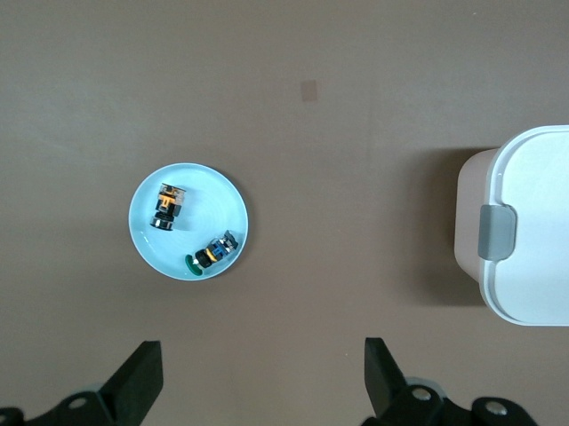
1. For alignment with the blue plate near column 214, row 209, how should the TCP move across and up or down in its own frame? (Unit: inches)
left 4.1 inches; up 1.6 inches
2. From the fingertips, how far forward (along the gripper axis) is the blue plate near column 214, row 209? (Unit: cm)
around 38.4 centimetres
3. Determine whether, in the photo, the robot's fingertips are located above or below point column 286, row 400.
above
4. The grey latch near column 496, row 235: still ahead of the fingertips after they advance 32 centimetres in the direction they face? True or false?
false
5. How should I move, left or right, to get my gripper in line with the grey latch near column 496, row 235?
right
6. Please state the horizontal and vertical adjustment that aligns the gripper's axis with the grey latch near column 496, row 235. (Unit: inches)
right 9.6 inches; up 0.9 inches
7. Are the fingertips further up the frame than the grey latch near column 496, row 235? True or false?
false
